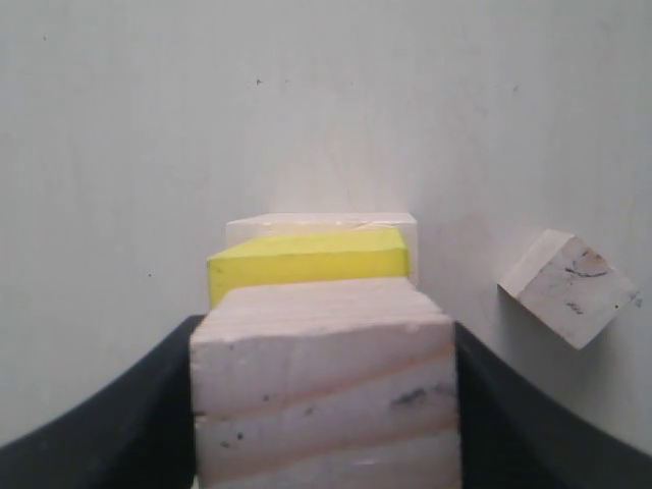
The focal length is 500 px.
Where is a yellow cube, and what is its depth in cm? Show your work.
Location: (305, 261)
Opposite edges: (209, 277), (405, 244)
Apparent size = √((405 - 209)² + (277 - 244)²) = 199 px
True size ≈ 5.9 cm
Distance = focal length · true size / apparent size = 500 · 5.9 / 199 = 14.8 cm
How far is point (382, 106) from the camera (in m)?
0.28
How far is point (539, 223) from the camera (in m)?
0.27
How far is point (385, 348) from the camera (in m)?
0.09
